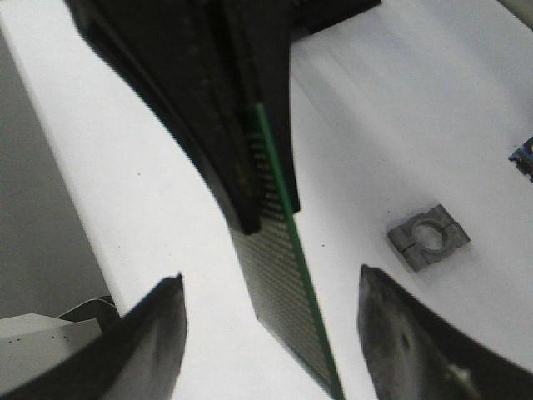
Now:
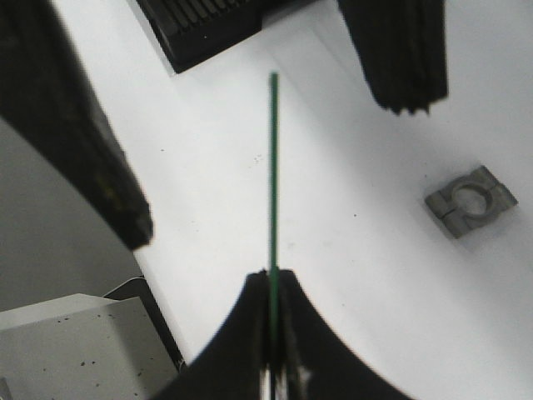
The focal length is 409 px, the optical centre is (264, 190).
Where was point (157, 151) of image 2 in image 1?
[133, 173]
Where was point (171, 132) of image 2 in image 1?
[149, 155]
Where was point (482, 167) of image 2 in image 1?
[439, 205]
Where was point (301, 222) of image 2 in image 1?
hidden
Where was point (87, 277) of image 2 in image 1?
[40, 295]
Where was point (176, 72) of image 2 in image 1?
hidden
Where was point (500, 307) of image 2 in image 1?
hidden
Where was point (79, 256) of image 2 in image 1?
[34, 273]
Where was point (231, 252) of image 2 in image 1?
[202, 276]
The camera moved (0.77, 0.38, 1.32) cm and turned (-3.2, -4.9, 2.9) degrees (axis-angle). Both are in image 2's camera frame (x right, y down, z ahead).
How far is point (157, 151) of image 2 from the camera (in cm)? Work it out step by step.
In image 1: (133, 173)
Lens distortion: small
Without the rotation = (133, 173) rotated by (3.2, 4.9, -2.9) degrees = (169, 156)
Disparity in x = 169 - 157 = 12 px
Pixels from centre = 169 - 264 = -95 px
Depth = (focal length · move right - pixels from centre · move ahead) / disparity = (409 · 0.77 - (-95) · 1.32) / 12 = (314.93 - (-125.4)) / 12 = 440.33 / 12 = 36.7 cm
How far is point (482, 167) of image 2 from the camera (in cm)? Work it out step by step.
In image 1: (439, 205)
Lens distortion: small
Without the rotation = (439, 205) rotated by (3.2, 4.9, -2.9) degrees = (482, 172)
Disparity in y = 172 - 167 = 5 px, too small to triangulate
Depth ≈ 31.7 cm
